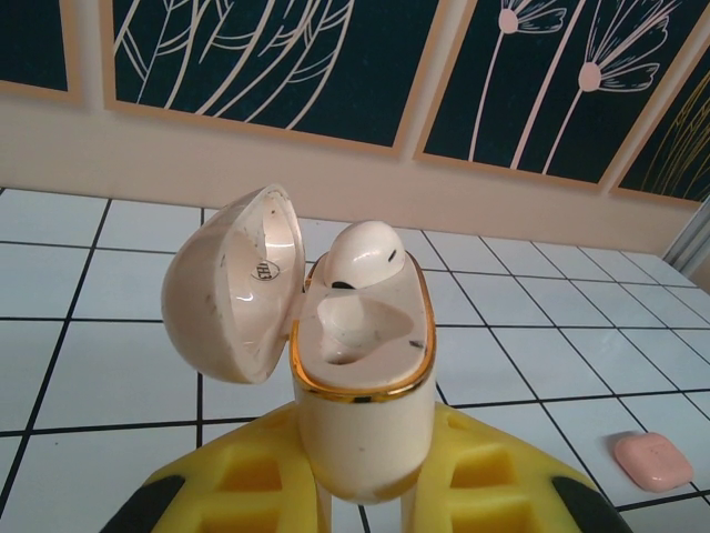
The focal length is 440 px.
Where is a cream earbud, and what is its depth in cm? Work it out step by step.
Position in the image: (366, 255)
Opposite edges: (327, 254), (404, 254)
Span in pixels = 404 - 327 = 77 px
Actual span ≈ 1.5 cm
Depth = focal length * actual span / span in pixels = 440 * 1.5 / 77 = 8.6 cm
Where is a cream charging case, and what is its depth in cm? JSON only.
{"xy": [361, 371], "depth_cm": 6.1}
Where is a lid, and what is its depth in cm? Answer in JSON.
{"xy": [227, 338], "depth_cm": 6.7}
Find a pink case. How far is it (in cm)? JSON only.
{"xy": [649, 458], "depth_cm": 35.8}
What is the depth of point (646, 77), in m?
0.580
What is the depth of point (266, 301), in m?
0.087
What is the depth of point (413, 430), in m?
0.063
